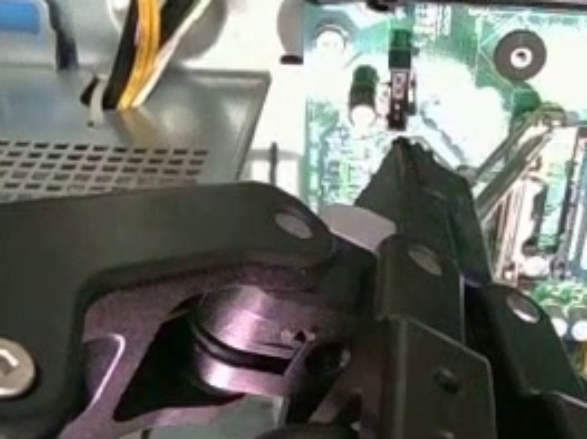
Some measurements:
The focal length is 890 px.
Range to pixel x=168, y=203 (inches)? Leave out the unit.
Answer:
4.2
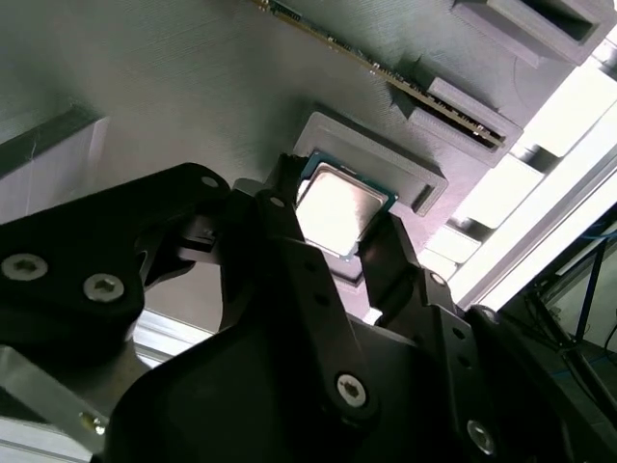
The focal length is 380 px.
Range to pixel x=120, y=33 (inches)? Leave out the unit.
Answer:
5.1
